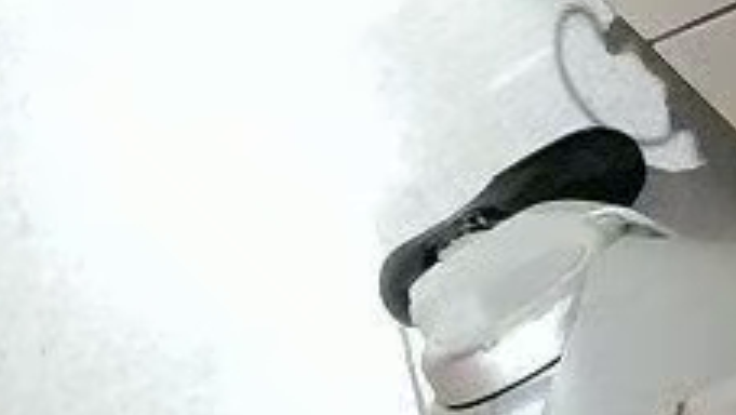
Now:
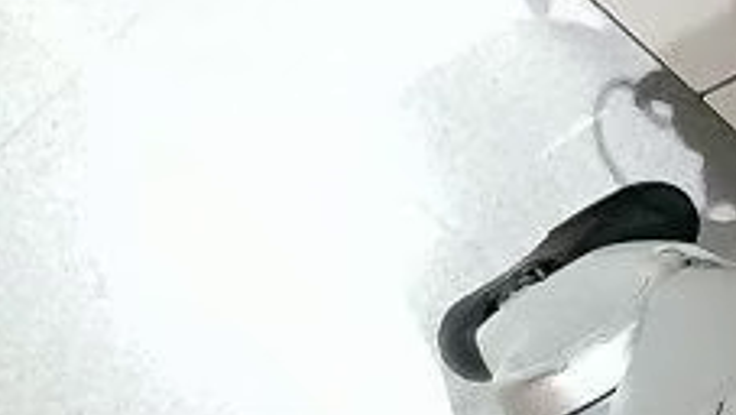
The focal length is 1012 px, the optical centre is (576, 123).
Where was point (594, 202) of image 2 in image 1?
[540, 148]
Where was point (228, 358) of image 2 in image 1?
[158, 300]
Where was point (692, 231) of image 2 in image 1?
[635, 185]
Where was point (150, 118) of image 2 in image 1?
[74, 50]
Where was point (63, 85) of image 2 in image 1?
out of view
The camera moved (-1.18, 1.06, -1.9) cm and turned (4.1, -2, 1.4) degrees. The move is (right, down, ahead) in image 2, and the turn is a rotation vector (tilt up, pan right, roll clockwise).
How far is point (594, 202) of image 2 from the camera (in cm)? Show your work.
Match in image 1: (540, 148)
Lens distortion: small
Without the rotation = (540, 148) rotated by (-4.1, 2, -1.4) degrees = (577, 221)
Parallax in y = 221 - 202 = 19 px
Pixels from centre = 221 - 123 = 98 px
Depth = (focal length × move down - pixels from centre × move ahead) / parallax = (1012 × 1.06 - 98 × (-1.9)) / 19 = (1072.72 - (-186.2)) / 19 = 1258.92 / 19 = 66.3 cm
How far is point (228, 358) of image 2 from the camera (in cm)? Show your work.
Match in image 1: (158, 300)
Lens distortion: small
Without the rotation = (158, 300) rotated by (-4.1, 2, -1.4) degrees = (198, 383)
Parallax in x = 198 - 228 = -30 px
Pixels from centre = 198 - 576 = -378 px
Depth = (focal length × move right - pixels from centre × move ahead) / parallax = (1012 × (-1.18) - (-378) × (-1.9)) / (-30) = (-1194.16 - 718.2) / (-30) = -1912.36 / (-30) = 63.7 cm
